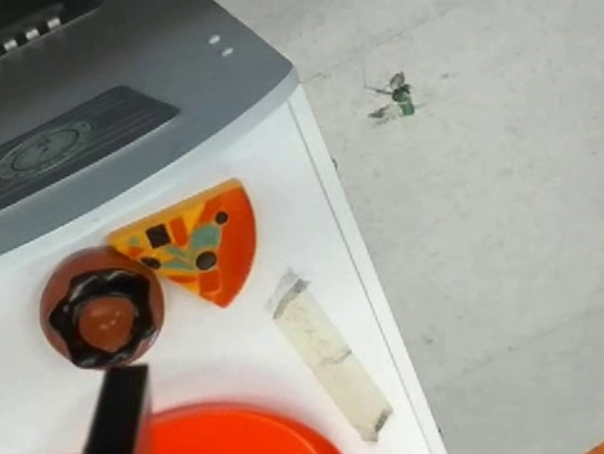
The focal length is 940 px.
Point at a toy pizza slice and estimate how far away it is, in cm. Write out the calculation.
Pixel: (188, 241)
Opposite edges: (172, 206), (214, 302)
Span in the image = √((214 − 172)² + (302 − 206)²) = 105 px
True span ≈ 5.3 cm
Depth = focal length × true span / span in the image = 940 × 5.3 / 105 = 47.4 cm
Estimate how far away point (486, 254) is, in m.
1.497
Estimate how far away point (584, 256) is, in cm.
154.4
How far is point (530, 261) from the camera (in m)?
1.522
